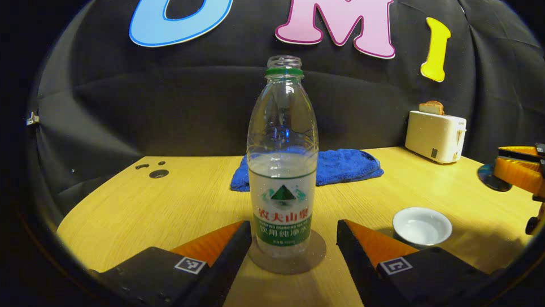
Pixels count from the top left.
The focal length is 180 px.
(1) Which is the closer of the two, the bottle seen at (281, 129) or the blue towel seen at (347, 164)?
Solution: bottle
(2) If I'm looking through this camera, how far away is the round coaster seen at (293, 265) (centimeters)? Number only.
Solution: 15.4
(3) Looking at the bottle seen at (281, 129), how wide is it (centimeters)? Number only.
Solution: 5.5
